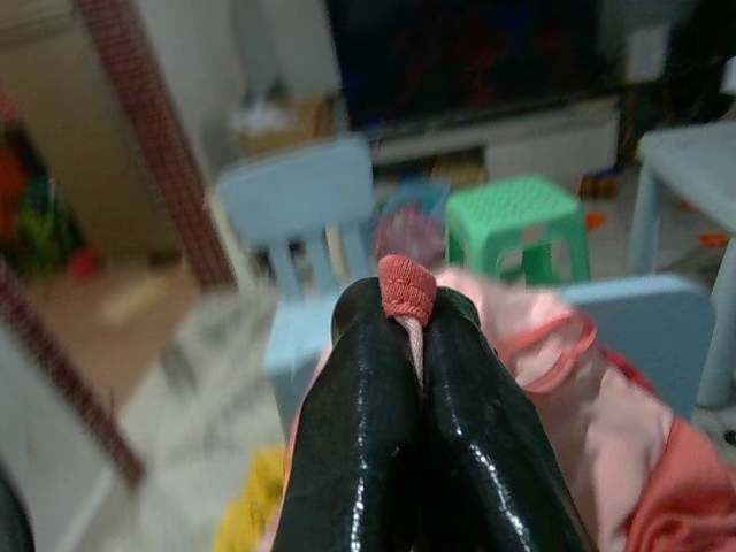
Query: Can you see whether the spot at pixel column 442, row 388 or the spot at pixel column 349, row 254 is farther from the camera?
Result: The spot at pixel column 349, row 254.
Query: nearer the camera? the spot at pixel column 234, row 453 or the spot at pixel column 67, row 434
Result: The spot at pixel column 67, row 434.
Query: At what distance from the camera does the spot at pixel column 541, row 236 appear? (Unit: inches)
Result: 39.9 in.
